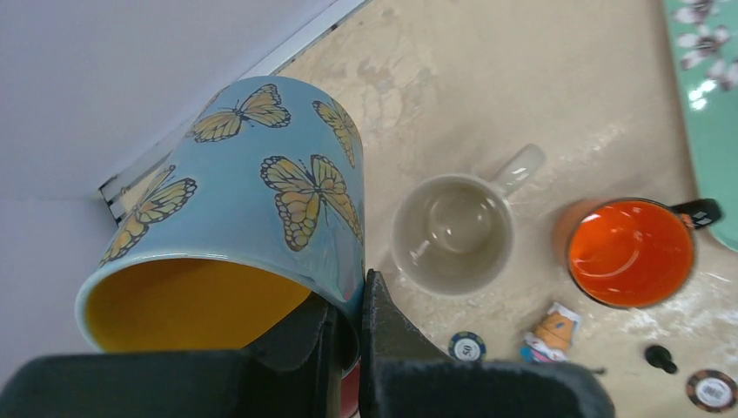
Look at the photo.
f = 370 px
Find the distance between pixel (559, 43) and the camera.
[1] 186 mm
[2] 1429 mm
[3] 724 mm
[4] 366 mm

4

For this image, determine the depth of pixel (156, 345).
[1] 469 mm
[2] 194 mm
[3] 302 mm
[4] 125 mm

4

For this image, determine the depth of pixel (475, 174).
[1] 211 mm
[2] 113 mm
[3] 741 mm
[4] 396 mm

4

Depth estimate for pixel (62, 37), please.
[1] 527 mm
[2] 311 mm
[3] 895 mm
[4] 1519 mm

2

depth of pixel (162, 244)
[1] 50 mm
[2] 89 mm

2

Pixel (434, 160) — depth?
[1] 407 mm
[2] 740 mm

1

